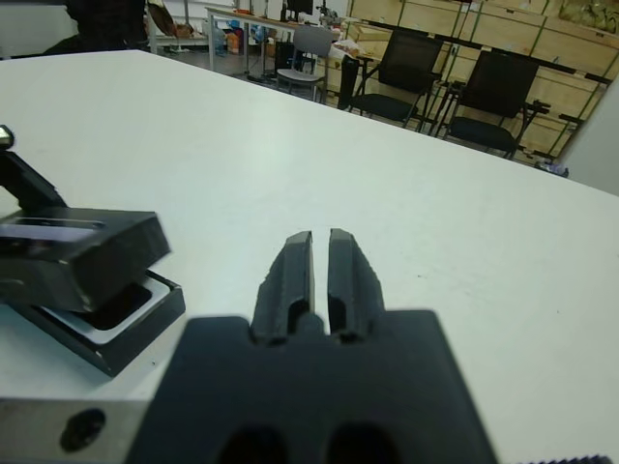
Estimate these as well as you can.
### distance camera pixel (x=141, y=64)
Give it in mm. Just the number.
644

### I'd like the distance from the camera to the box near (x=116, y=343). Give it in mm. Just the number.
133

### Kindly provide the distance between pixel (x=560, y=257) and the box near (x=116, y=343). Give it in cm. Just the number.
38.3

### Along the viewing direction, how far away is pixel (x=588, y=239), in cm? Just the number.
33.5

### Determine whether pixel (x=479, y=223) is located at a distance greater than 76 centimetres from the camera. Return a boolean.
false

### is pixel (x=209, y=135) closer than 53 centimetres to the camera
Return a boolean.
true

